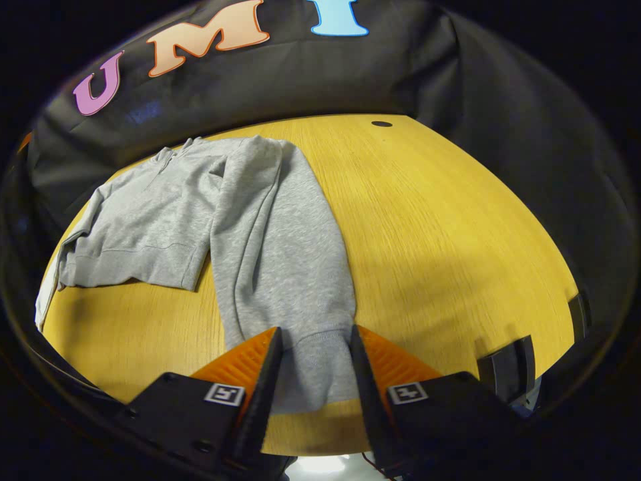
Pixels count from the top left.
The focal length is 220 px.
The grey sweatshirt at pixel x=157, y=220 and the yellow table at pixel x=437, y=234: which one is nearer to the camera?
the yellow table

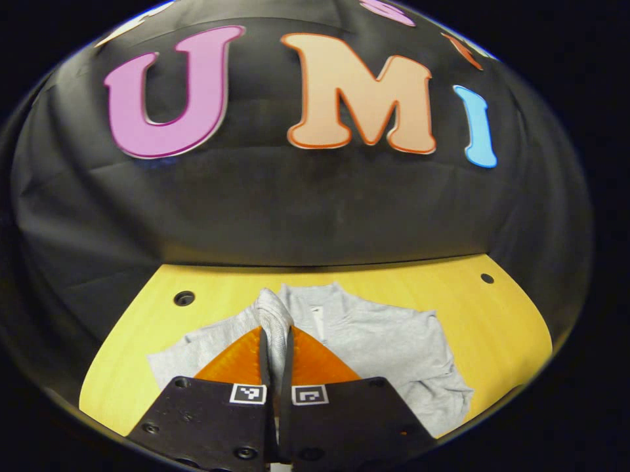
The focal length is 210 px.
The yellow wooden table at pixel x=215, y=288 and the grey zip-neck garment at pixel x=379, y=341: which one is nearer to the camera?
the grey zip-neck garment

